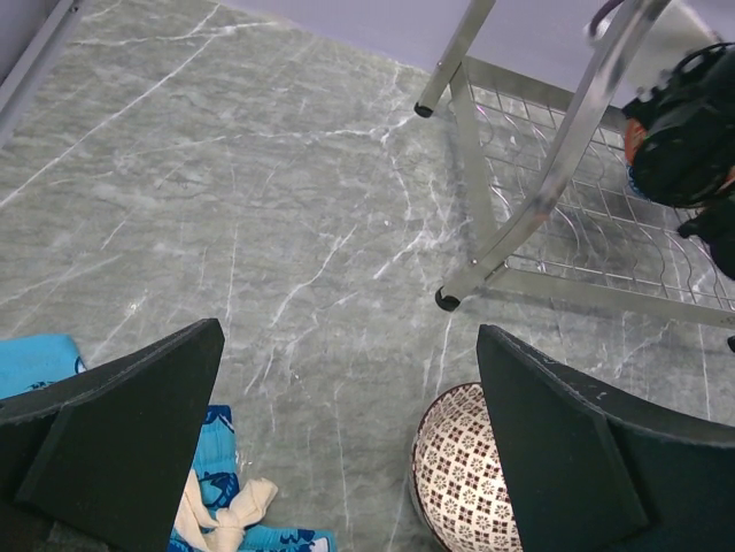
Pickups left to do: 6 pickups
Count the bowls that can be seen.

There is one bowl.

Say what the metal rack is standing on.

The metal rack is standing on the grey marbled floor.

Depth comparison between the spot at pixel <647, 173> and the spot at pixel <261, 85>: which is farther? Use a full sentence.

Between the spot at pixel <261, 85> and the spot at pixel <647, 173>, the one that lies farther from the camera is the spot at pixel <261, 85>.

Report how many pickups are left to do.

6 pickups

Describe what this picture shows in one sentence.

Two dark gripper fingers are above a grey marbled floor with a patterned bowl, some blue printed fabric and a metal wire rack.

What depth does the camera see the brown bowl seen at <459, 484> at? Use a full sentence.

The brown bowl seen at <459, 484> lies at roughly 323 mm from the camera.

